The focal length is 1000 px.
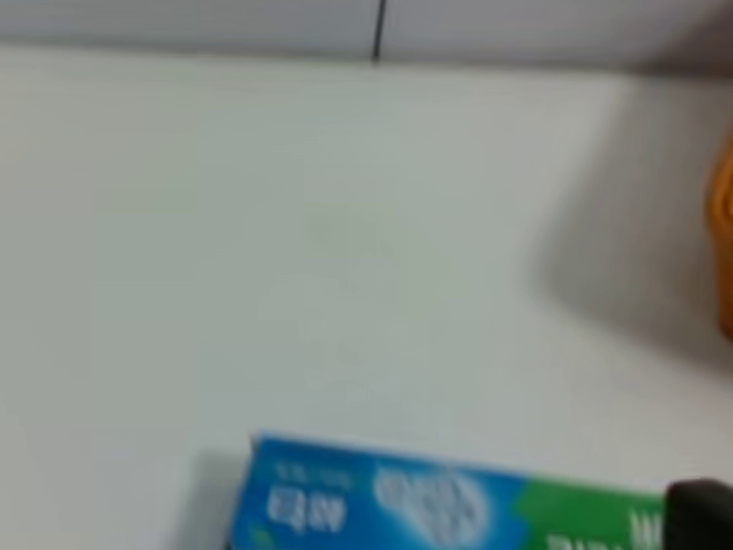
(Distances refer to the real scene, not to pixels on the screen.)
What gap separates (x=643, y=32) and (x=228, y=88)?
0.305m

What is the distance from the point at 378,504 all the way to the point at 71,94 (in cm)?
38.6

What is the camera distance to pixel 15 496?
1.549 ft

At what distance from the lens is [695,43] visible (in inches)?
30.13

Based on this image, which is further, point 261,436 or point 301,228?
point 301,228

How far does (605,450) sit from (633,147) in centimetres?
25.5

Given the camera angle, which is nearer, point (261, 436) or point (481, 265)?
point (261, 436)

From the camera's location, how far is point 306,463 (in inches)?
17.53

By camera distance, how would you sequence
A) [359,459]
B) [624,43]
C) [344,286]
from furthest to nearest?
[624,43] > [344,286] > [359,459]

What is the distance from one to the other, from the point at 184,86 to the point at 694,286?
1.181 ft

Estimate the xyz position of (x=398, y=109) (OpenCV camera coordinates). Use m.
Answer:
(0.022, -0.115, 0.705)

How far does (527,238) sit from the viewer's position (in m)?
0.632

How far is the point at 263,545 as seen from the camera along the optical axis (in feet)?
1.370

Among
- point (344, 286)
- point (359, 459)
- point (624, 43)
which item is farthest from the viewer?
point (624, 43)

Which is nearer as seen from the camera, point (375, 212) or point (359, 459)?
point (359, 459)

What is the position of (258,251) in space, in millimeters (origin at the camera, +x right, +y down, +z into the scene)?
(-65, -14, 599)

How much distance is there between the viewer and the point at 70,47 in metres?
0.726

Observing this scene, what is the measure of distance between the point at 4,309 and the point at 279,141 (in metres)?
0.216

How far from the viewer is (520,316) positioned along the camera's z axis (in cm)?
58.7

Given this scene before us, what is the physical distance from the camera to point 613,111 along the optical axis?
2.383 feet

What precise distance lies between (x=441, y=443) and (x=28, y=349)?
0.741 feet

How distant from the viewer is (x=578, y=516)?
44.1cm

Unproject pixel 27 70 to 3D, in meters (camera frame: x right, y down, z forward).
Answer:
(-0.235, -0.142, 0.690)
